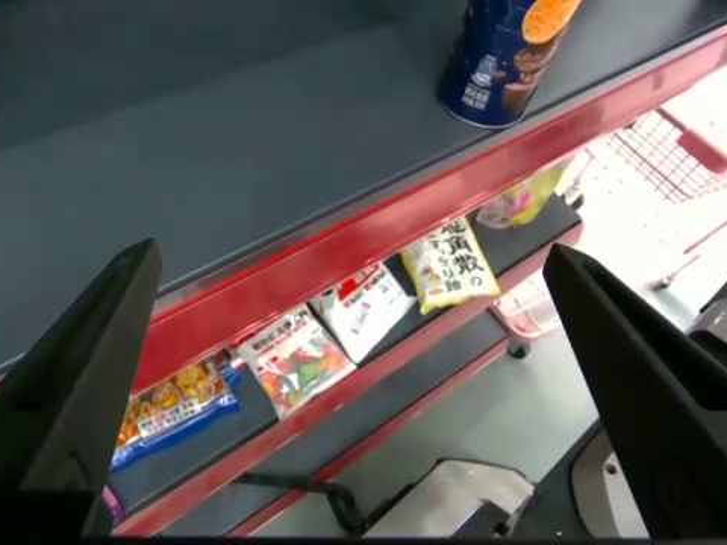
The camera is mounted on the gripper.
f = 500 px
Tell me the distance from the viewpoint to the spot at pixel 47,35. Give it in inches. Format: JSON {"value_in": 13.2}
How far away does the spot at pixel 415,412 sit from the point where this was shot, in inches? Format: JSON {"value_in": 43.2}
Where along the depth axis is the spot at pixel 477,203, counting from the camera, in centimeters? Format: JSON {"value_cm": 35.9}
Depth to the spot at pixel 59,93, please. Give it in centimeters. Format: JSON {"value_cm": 30.7}
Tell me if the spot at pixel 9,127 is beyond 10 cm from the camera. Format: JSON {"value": true}
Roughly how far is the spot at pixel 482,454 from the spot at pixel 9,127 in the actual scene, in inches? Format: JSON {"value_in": 45.5}
